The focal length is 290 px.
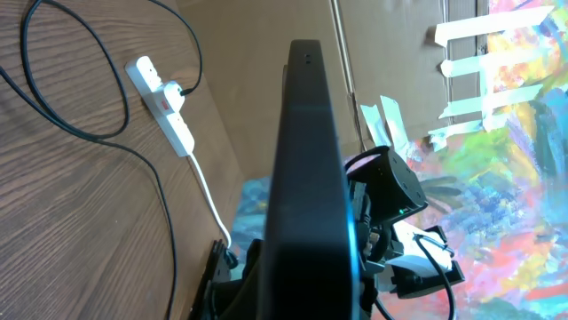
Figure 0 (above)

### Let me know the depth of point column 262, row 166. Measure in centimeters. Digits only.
102.7

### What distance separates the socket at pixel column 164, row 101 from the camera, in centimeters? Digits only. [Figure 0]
51.8

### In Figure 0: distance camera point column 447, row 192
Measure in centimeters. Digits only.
106.4

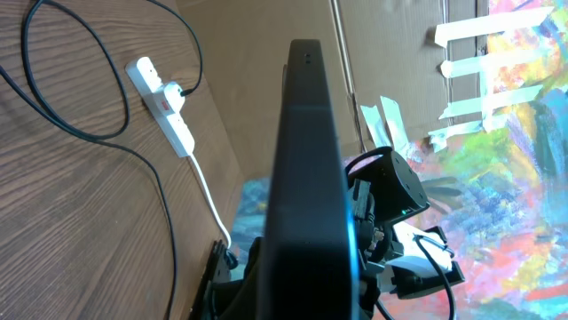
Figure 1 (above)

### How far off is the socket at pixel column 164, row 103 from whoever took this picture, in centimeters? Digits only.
51.9

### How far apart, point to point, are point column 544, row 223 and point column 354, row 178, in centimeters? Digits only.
131.6

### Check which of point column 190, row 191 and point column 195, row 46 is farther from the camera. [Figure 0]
point column 195, row 46

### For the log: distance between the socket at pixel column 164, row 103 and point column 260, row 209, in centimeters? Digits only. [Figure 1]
66.3

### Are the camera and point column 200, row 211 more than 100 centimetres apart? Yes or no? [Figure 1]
no

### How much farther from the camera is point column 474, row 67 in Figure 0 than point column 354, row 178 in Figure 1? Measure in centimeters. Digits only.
61.2

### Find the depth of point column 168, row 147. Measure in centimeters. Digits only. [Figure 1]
57.6

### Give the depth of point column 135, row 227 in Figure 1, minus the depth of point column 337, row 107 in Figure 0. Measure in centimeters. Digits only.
-51.3

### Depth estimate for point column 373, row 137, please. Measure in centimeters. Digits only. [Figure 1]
97.2

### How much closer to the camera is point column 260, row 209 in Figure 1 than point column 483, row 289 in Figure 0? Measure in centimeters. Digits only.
17.0

